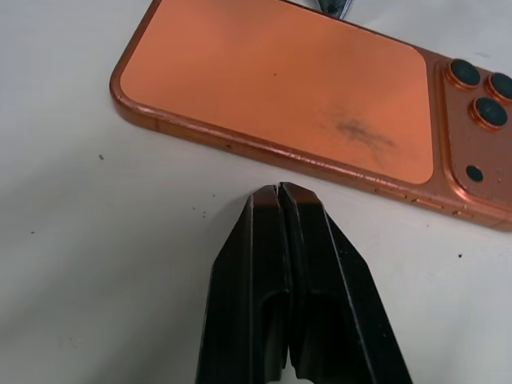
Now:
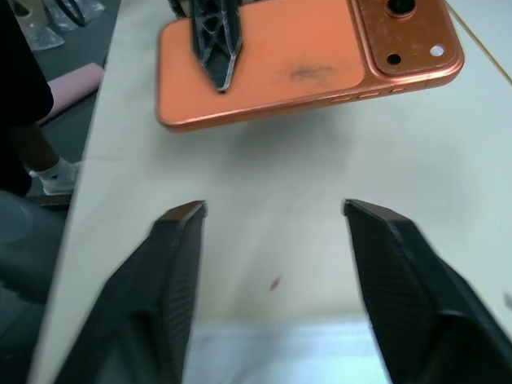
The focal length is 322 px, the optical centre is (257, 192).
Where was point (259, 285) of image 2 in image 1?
out of view
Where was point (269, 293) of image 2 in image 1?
out of view
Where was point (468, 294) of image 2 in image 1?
on the gripper
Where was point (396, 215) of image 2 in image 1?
on the gripper
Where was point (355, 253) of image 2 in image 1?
on the gripper
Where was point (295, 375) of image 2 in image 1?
out of view
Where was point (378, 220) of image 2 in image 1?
on the gripper
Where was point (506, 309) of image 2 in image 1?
out of view
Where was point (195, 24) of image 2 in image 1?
out of view
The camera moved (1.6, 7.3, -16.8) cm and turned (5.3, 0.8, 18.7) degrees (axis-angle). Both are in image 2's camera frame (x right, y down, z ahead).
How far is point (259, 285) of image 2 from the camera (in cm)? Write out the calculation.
Same point in image 1: out of view, so can't triangulate
Depth by eye: about 19.4 cm
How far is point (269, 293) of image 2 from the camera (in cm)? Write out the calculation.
Same point in image 1: out of view, so can't triangulate
Depth by eye: about 19.1 cm
